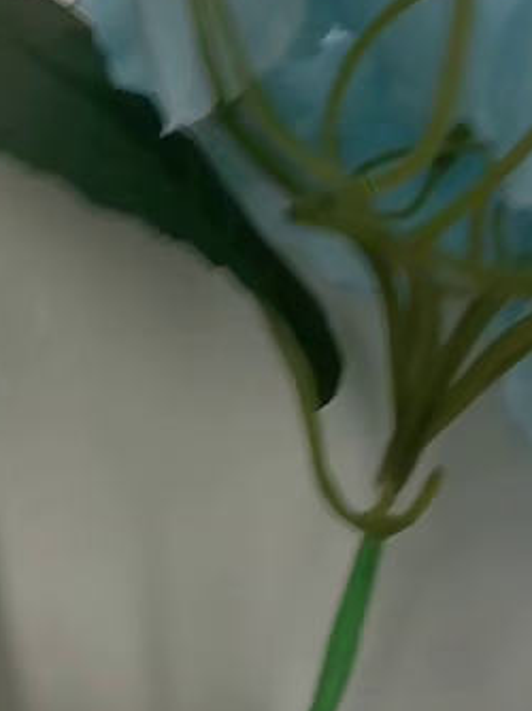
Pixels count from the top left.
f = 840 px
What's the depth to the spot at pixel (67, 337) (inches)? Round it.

It's 6 in away.

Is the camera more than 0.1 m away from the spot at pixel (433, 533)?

yes

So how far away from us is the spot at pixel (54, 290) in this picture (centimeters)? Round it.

Close to 15 cm.

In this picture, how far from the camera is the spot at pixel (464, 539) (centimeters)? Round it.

I'd say 16 cm.

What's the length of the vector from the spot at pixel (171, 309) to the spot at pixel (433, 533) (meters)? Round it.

They're about 0.06 m apart.

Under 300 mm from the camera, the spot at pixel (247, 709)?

yes

